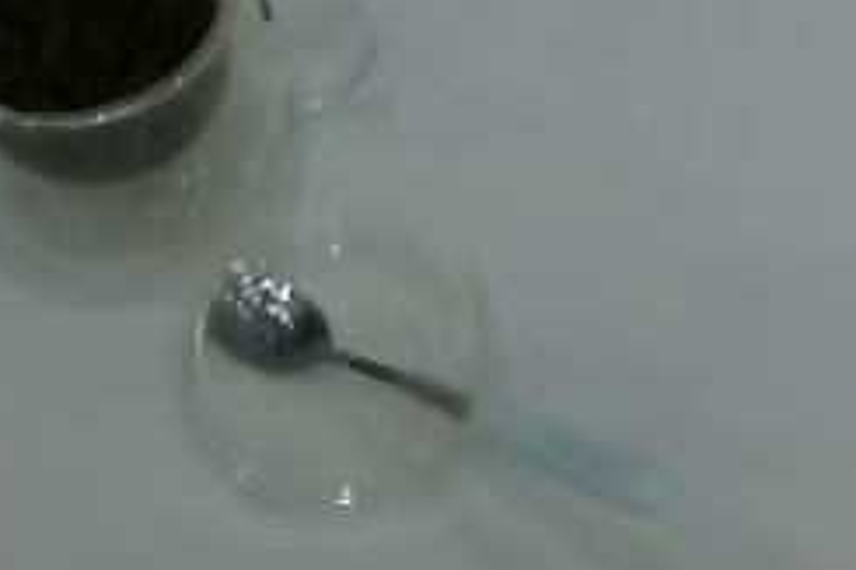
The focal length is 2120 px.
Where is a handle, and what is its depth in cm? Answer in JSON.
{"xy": [560, 452], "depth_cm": 54.2}
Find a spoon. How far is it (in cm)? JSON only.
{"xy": [263, 323], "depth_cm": 57.3}
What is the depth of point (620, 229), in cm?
57.7
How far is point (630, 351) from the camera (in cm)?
55.7
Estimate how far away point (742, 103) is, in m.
0.593
